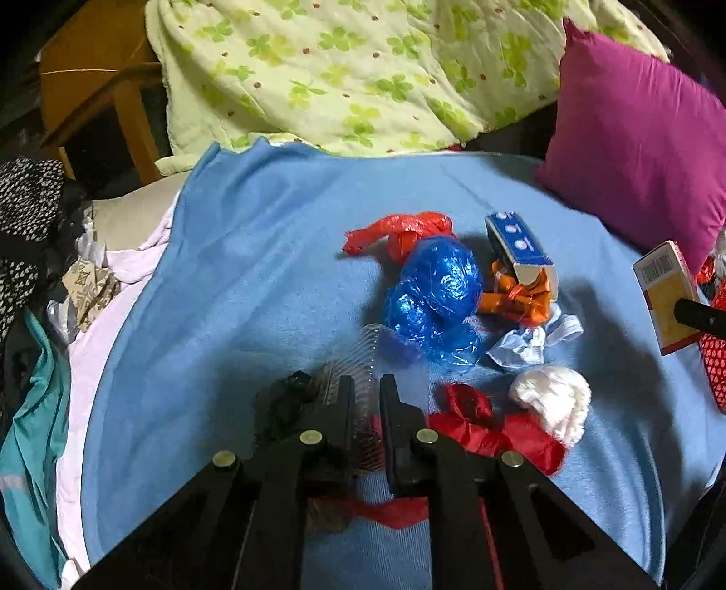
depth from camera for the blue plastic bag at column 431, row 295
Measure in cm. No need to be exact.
Approx. 19 cm.
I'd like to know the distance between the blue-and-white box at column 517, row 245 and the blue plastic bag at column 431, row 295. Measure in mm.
Approx. 104 mm.
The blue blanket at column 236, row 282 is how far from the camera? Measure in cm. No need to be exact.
Approx. 29 cm.
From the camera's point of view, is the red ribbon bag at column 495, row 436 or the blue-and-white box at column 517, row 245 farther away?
The blue-and-white box.
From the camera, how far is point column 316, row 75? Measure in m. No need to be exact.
Approx. 0.55 m.
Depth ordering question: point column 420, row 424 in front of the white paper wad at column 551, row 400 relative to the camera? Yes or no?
Yes.
